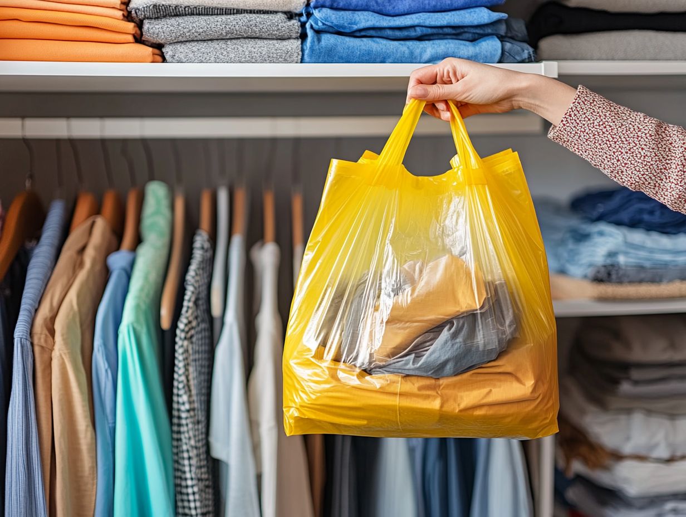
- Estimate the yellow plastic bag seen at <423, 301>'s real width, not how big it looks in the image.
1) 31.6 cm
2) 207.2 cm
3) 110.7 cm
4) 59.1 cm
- 1)
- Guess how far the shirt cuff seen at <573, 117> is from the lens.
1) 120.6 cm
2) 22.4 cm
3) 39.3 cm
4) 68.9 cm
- 1)
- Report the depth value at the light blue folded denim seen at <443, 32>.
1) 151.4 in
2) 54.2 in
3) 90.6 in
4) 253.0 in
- 2)
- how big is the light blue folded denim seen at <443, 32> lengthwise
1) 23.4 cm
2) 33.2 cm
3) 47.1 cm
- 2)
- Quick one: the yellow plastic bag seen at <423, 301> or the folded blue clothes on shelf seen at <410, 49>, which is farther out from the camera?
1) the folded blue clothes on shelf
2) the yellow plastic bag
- 1)
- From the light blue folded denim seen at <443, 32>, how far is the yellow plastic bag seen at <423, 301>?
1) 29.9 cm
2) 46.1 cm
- 2)
